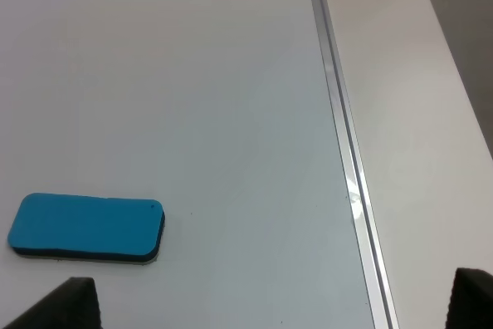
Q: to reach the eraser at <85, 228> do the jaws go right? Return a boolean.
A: False
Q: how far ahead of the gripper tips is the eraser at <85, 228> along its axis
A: 24.2cm.
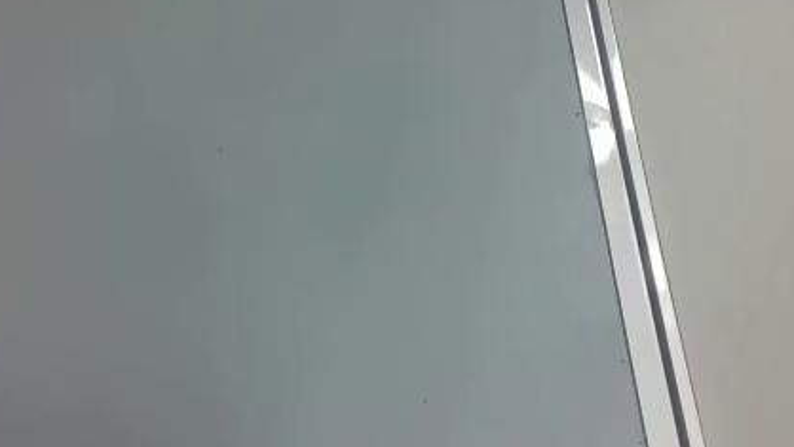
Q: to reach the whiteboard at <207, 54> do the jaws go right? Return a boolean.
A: False
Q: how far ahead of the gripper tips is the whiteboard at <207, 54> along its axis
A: 30.8cm.
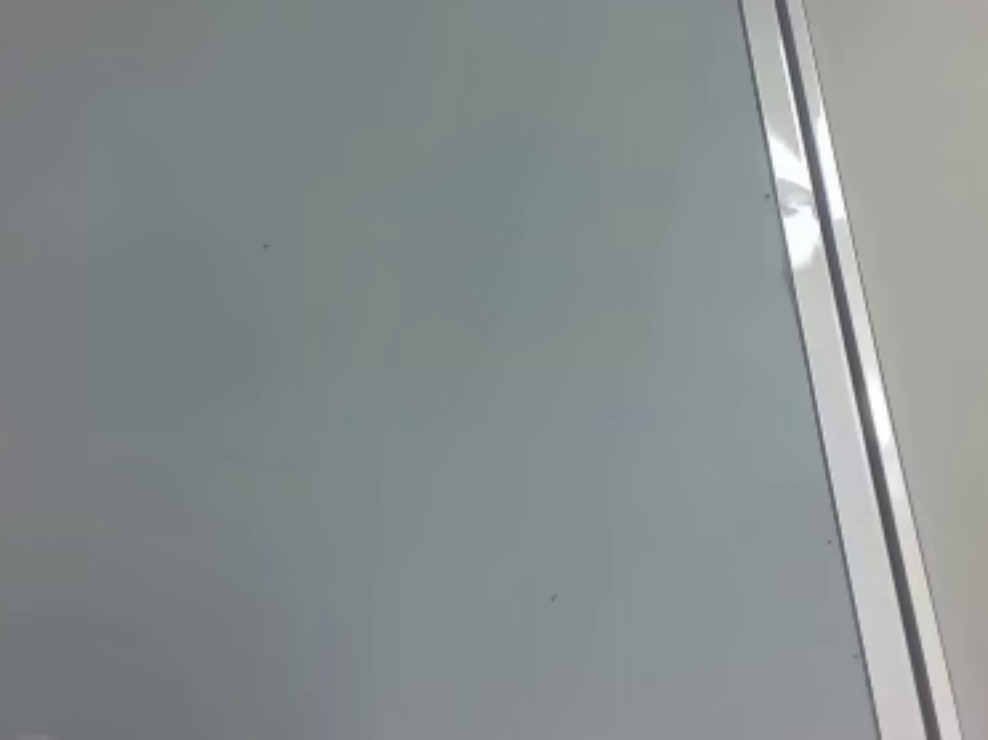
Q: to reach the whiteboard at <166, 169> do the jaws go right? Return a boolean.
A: False
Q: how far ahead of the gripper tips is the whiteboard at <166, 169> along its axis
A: 29.1cm.
